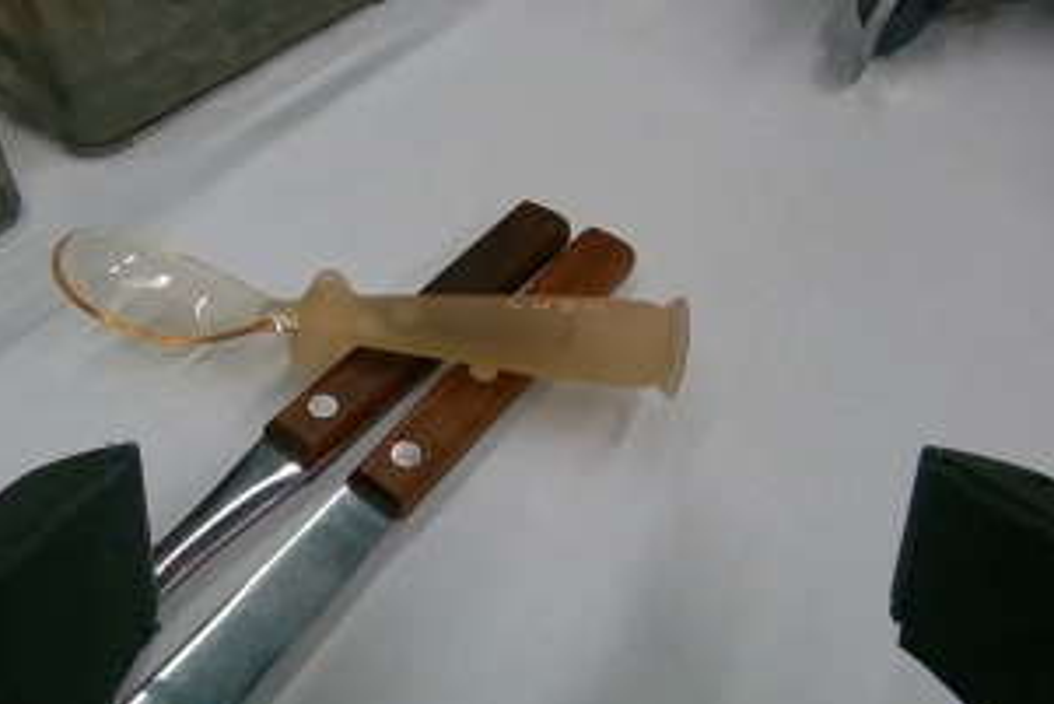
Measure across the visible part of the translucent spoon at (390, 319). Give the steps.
Physical span ≈ 12.4 cm
Edge pixels: (58, 280), (683, 355)
Apparent span = √((683 − 58)² + (355 − 280)²) = 629 px
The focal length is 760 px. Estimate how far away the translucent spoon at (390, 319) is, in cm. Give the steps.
Depth = focal length × physical span / apparent span = 760 × 12.4 / 629 = 15.0 cm
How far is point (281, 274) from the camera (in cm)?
18.7
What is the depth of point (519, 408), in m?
0.17
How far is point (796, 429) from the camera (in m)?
0.17
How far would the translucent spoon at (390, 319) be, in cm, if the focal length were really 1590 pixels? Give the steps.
Depth = focal length × physical span / apparent span = 1590 × 12.4 / 629 = 31.3 cm
